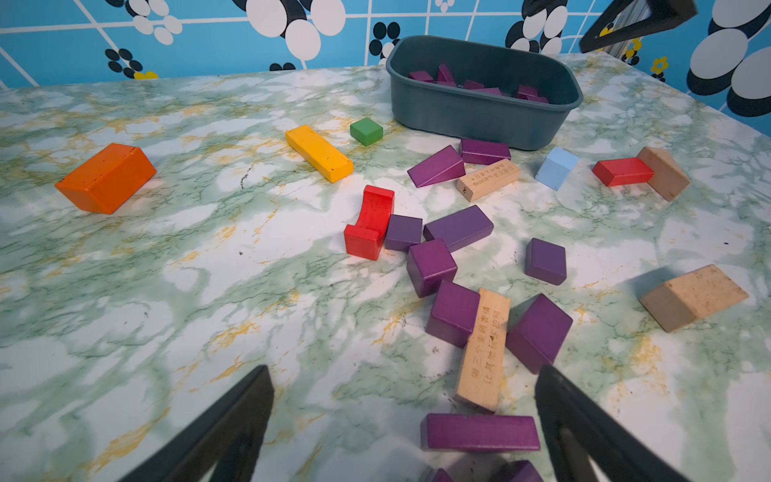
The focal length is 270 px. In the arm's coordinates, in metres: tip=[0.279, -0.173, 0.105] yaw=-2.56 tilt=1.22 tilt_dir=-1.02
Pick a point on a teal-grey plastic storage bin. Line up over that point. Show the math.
Teal-grey plastic storage bin: at (471, 121)
Spot straight below the gripper: (385, 428)
Offset right in the image ≈ 0.096 m
Offset up in the image ≈ 0.292 m
Image right, in the arm's axes = (cos(yaw), sin(yaw)) = (cos(-2.56), sin(-2.56)) = (-0.836, -0.549)
Image up, in the arm's axes = (-sin(yaw), cos(yaw)) = (0.549, -0.836)
Move = offset right * image right + offset up * image up = 0.096 * (-0.836, -0.549) + 0.292 * (0.549, -0.836) = (0.080, -0.297) m
Target = tip + move = (0.279, -0.173) + (0.080, -0.297) = (0.359, -0.470) m
Distance to move = sqrt(0.080^2 + (-0.297)^2) = 0.308 m
Lined up already (within 0.02 m)? 0.308 >= 0.02, so no
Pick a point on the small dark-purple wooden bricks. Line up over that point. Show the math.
Small dark-purple wooden bricks: at (479, 431)
Spot straight below the gripper: (385, 428)
Offset right in the image ≈ 0.049 m
Offset up in the image ≈ -0.005 m
Image right, in the arm's axes = (cos(yaw), sin(yaw)) = (cos(-2.56), sin(-2.56)) = (-0.836, -0.549)
Image up, in the arm's axes = (-sin(yaw), cos(yaw)) = (0.549, -0.836)
Move = offset right * image right + offset up * image up = 0.049 * (-0.836, -0.549) + (-0.005) * (0.549, -0.836) = (-0.044, -0.023) m
Target = tip + move = (0.279, -0.173) + (-0.044, -0.023) = (0.235, -0.196) m
Distance to move = sqrt((-0.044)^2 + (-0.023)^2) = 0.050 m
Lined up already (within 0.02 m)? 0.050 >= 0.02, so no
